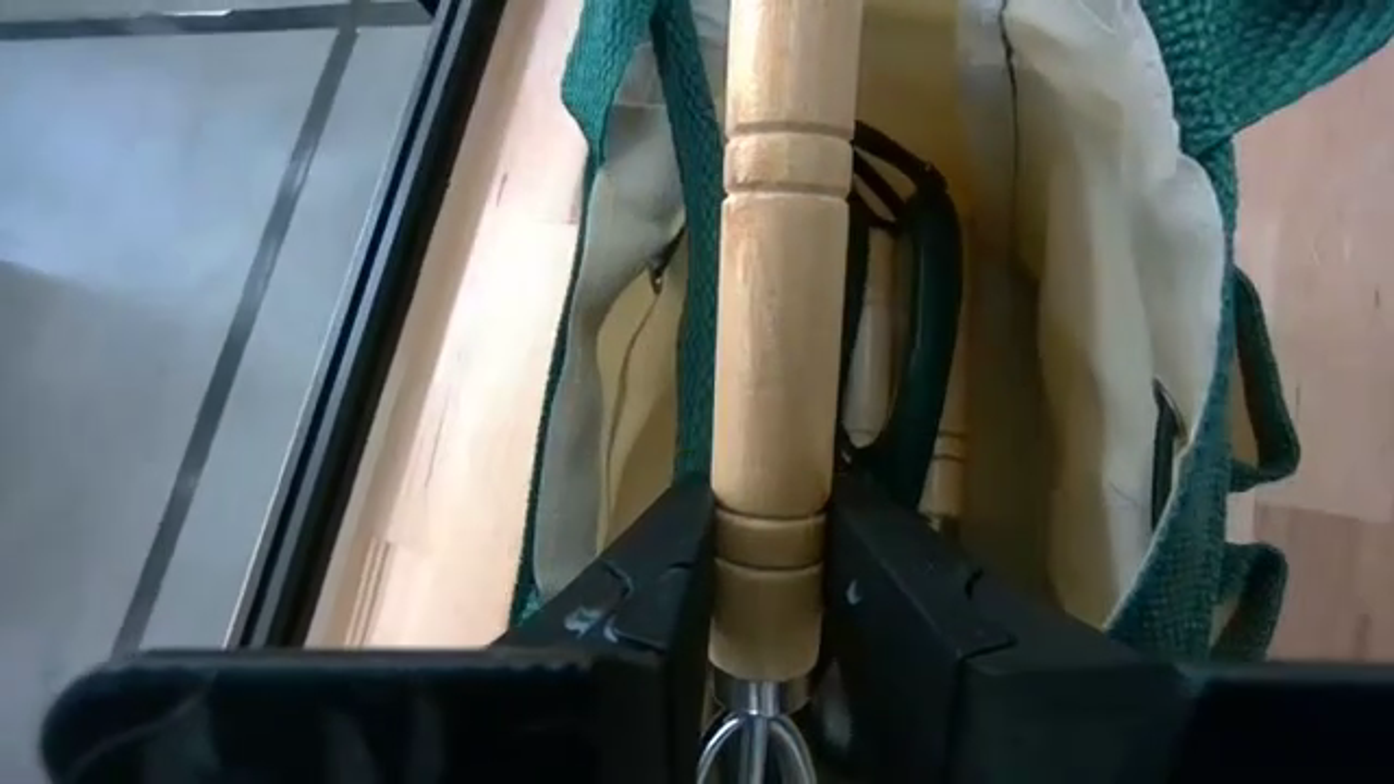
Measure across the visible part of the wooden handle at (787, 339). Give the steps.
True size ≈ 1.7 cm
Edge pixels: (717, 335), (839, 342)
Size in the image = √((839 − 717)² + (342 − 335)²) = 122 px
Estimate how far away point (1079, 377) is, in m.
0.110
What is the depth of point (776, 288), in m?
0.093
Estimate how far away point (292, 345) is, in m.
1.557
